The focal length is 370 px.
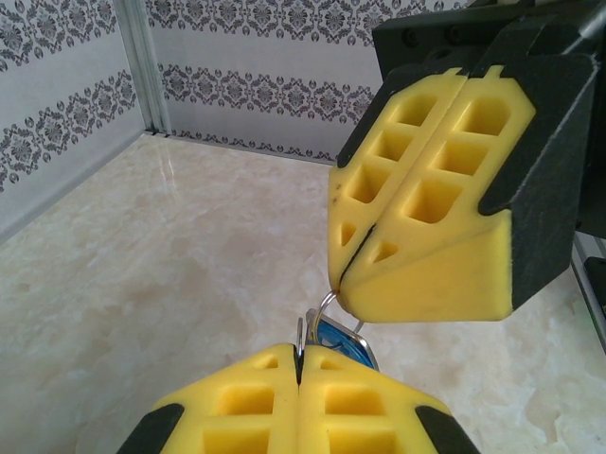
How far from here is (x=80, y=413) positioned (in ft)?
1.040

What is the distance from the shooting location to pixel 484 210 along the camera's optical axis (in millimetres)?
73

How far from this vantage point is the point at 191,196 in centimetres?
55.9

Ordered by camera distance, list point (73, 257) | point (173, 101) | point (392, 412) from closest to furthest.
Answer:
point (392, 412) → point (73, 257) → point (173, 101)

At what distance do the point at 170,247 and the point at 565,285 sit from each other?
48.2cm

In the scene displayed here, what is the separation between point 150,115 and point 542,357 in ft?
2.473

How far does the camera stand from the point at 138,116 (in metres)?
0.738

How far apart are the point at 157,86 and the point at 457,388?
709mm

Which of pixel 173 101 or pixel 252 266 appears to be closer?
pixel 252 266

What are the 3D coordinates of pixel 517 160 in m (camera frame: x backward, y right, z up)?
(-0.074, 0.044, 0.014)

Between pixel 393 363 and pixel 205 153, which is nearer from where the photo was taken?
pixel 393 363

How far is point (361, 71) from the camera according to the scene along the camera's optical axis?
0.608m

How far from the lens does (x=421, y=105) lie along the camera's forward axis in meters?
0.099

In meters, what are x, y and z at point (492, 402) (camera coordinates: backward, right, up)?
(-0.328, 0.175, -0.154)

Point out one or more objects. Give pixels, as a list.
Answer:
- keys (339, 341)

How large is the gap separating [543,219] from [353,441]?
0.063 meters

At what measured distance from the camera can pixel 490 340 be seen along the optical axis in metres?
0.376

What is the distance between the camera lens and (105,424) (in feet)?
1.019
